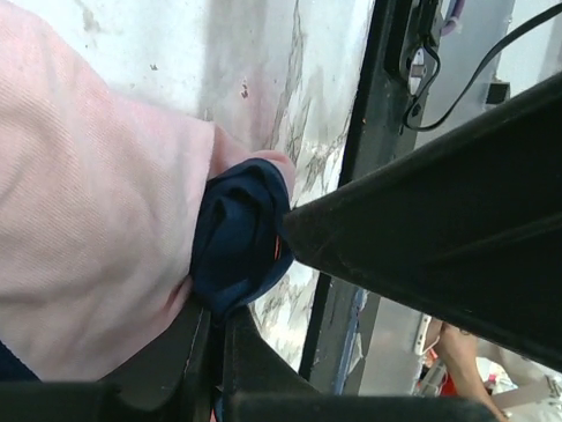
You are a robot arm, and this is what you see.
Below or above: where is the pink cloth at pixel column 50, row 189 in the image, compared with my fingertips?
Above

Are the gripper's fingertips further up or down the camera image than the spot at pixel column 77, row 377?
Up

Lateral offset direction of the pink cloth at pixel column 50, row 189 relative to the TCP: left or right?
Left

